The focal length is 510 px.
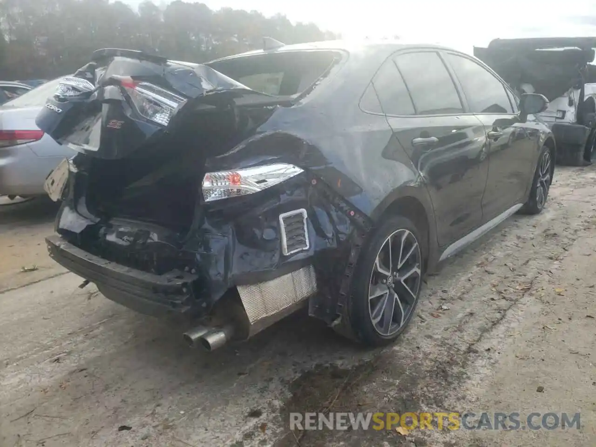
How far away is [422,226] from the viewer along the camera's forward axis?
3.32 metres

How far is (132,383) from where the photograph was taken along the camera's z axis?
2.80m

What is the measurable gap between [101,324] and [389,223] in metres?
2.03

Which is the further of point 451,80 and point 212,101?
point 451,80

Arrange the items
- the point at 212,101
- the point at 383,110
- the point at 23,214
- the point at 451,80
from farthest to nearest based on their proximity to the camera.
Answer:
1. the point at 23,214
2. the point at 451,80
3. the point at 383,110
4. the point at 212,101

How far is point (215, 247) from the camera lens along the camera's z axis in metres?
2.28

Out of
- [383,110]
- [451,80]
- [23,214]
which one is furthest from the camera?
[23,214]

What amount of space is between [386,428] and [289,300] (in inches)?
29.5

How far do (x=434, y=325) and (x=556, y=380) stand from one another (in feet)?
2.66

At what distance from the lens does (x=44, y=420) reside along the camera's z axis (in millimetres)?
2521

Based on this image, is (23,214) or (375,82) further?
(23,214)

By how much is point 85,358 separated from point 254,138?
1.72 m

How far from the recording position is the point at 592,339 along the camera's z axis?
311 cm

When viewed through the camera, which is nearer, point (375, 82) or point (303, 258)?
point (303, 258)

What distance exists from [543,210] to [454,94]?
114 inches

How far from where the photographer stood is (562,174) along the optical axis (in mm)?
8211

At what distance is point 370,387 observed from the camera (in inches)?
106

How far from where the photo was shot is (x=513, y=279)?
4035mm

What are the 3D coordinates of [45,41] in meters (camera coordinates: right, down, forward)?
(-16.47, -11.89, 33.56)

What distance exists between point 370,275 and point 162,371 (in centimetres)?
129

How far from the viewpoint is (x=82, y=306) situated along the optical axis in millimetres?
3746

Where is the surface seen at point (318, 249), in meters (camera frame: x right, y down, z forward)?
(0.10, 0.13, 2.52)

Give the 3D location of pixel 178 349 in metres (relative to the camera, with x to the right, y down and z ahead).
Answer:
(-0.73, 0.77, 3.13)
